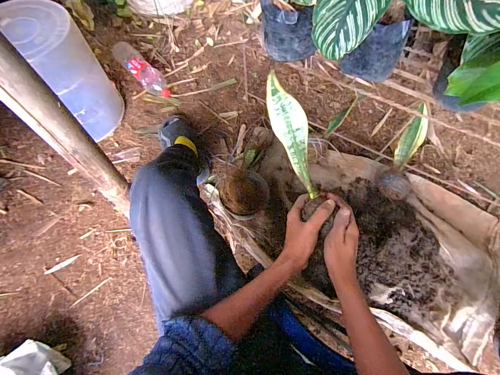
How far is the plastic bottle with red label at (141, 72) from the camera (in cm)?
110.5
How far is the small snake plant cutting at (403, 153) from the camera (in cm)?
87.0
